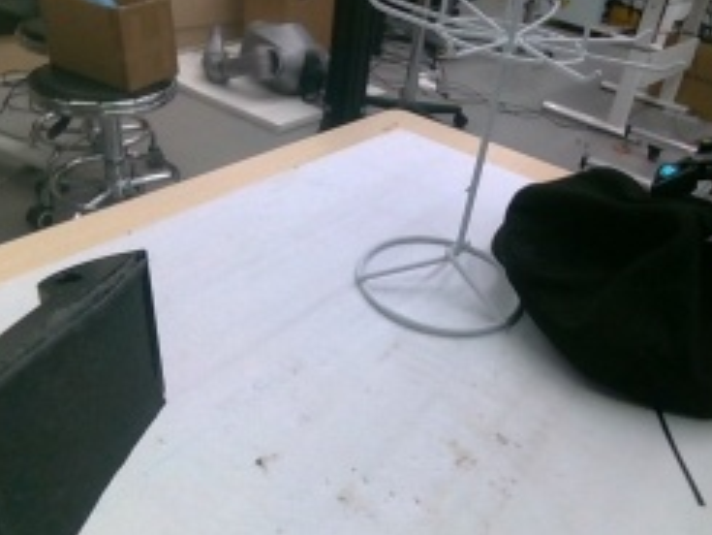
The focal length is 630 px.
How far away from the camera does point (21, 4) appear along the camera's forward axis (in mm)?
2363

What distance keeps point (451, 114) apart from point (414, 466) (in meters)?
2.647

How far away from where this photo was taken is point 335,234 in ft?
1.871

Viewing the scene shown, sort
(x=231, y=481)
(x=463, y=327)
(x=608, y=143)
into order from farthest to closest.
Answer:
(x=608, y=143)
(x=463, y=327)
(x=231, y=481)

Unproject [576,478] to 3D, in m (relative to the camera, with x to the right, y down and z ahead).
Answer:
(0.130, 0.124, 0.366)

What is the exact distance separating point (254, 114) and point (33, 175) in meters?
0.899

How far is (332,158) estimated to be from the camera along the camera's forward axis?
0.708m

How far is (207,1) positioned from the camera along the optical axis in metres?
3.225

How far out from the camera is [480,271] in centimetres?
54.0

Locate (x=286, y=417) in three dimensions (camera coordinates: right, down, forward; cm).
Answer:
(-4.1, 8.9, 38.3)

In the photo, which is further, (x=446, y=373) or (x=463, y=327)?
(x=463, y=327)

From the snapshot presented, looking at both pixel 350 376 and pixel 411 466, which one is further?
pixel 350 376

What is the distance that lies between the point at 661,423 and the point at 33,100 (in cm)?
141.9

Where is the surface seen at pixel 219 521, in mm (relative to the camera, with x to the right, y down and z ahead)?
(-67, 126, 323)

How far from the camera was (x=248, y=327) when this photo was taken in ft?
1.476

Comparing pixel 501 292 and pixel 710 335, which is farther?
pixel 501 292

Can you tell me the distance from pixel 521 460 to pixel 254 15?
330.4 centimetres

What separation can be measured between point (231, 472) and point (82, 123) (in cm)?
170.9

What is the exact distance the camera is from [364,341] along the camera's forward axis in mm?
450

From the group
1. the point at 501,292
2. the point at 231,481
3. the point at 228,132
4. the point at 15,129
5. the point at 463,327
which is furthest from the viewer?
the point at 228,132

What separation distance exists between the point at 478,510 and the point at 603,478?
8.4 cm

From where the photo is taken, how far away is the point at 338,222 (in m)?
0.592

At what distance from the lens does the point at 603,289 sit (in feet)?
1.430
